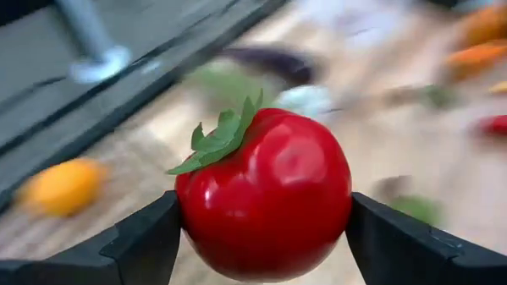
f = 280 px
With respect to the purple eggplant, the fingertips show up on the left side of the frame.
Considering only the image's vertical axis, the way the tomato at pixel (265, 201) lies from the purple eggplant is down.
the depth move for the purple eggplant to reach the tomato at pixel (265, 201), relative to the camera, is closer
